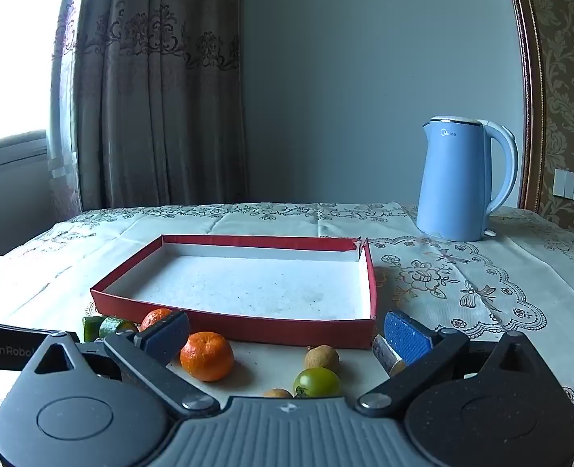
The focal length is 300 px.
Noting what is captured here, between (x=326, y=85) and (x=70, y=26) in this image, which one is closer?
(x=70, y=26)

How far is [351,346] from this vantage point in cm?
25.9

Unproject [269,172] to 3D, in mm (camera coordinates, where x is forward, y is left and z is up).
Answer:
(1421, 84, 287)

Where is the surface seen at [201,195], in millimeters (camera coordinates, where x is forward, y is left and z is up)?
(1308, 379, 169)

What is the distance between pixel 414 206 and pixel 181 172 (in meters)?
0.843

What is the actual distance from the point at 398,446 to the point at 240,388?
0.680ft

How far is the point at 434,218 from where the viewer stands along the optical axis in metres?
0.531

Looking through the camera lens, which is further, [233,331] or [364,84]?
[364,84]

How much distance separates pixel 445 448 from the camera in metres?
0.038

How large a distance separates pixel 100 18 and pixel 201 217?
77.6 centimetres

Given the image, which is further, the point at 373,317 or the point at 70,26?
the point at 70,26

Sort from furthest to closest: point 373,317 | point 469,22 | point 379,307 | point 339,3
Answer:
1. point 339,3
2. point 469,22
3. point 379,307
4. point 373,317

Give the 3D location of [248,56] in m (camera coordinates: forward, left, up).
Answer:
(1.285, 0.187, 0.855)

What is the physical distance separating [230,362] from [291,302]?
4.96 inches

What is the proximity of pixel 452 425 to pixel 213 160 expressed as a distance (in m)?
1.381

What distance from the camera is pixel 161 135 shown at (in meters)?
0.996

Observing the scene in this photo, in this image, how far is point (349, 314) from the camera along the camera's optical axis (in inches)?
12.27

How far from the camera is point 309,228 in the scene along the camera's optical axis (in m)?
0.575

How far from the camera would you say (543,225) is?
592mm

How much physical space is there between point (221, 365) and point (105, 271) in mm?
302

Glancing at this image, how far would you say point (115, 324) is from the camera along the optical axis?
245 millimetres

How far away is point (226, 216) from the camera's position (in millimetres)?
657

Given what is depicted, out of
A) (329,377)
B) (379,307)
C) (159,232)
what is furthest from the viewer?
(159,232)
